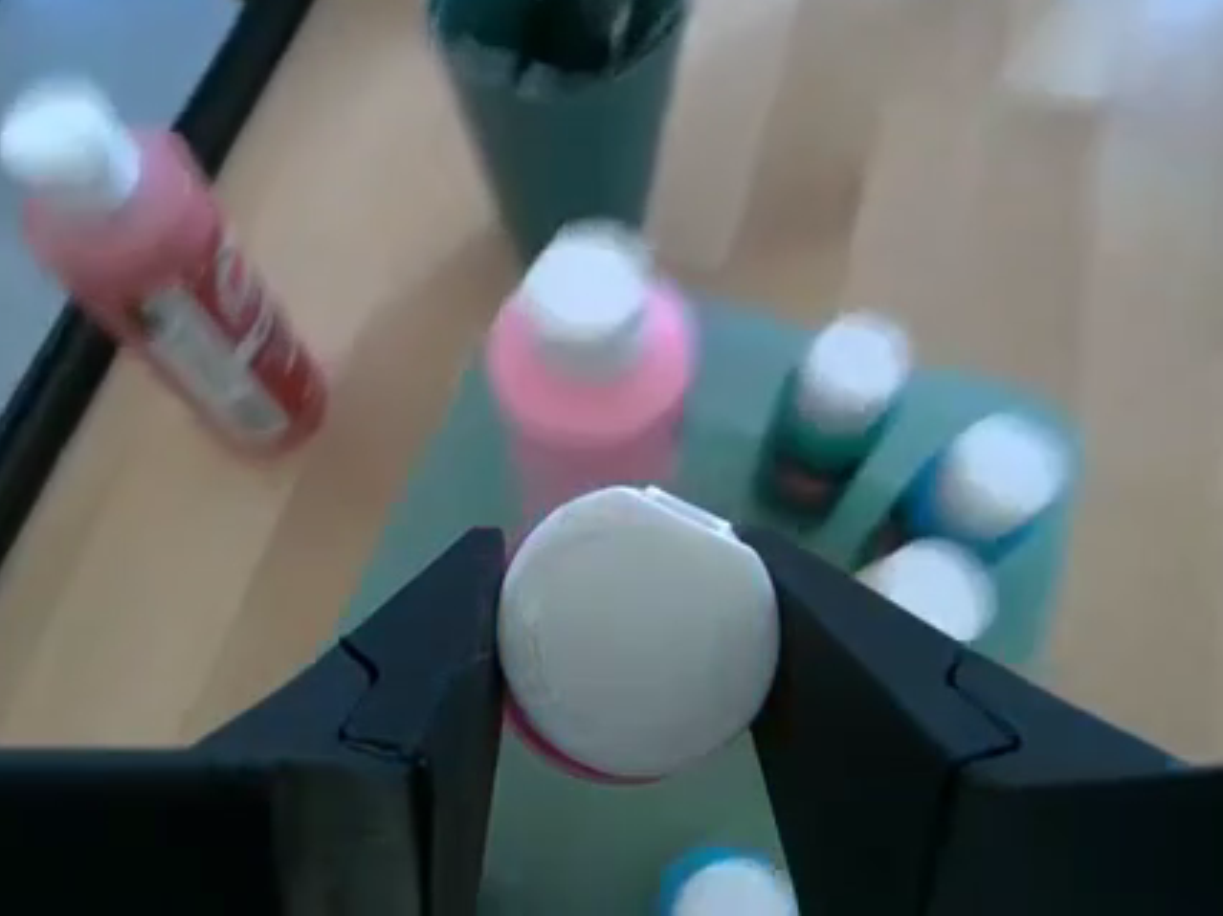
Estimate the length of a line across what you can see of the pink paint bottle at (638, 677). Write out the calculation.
Actual size ≈ 2.7 cm
Edges: (638, 489), (638, 782)
Size in pixels = 782 - 489 = 293 px
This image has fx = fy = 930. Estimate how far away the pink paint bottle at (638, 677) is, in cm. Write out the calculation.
Depth = focal length × actual size / size in pixels = 930 × 2.7 / 293 = 8.6 cm
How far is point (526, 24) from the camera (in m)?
0.33
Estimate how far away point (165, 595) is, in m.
0.35
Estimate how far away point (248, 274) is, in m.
0.30
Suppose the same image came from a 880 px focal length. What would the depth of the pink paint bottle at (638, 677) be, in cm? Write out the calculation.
Depth = focal length × actual size / size in pixels = 880 × 2.7 / 293 = 8.1 cm
